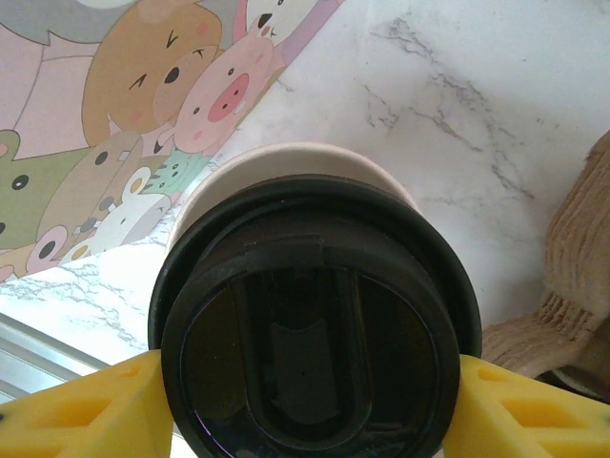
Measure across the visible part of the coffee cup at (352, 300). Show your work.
True size ≈ 8.4 cm
Edge pixels: (152, 300), (475, 300)
Apparent size = 475 − 152 = 323 px
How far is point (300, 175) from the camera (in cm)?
9.3
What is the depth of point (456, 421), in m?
0.084
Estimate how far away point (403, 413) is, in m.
0.086
